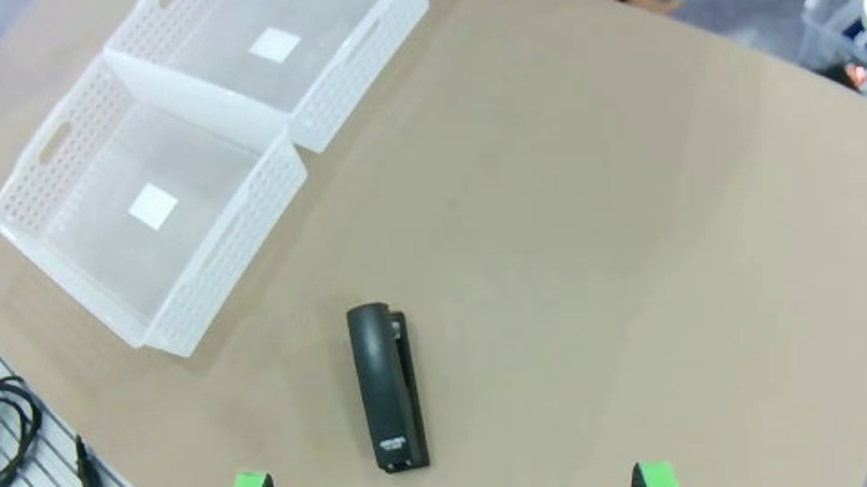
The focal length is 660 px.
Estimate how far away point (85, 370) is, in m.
0.551
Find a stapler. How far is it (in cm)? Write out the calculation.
Position in the image: (386, 386)
Edges: (373, 302), (401, 472)
Span in the image = sqrt((401 - 373)**2 + (472 - 302)**2) = 172 px
Actual span ~ 11.8 cm
Depth = focal length * actual span / span in the image = 660 * 11.8 / 172 = 45.3 cm
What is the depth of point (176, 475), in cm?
49.5
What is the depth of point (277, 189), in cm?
53.5
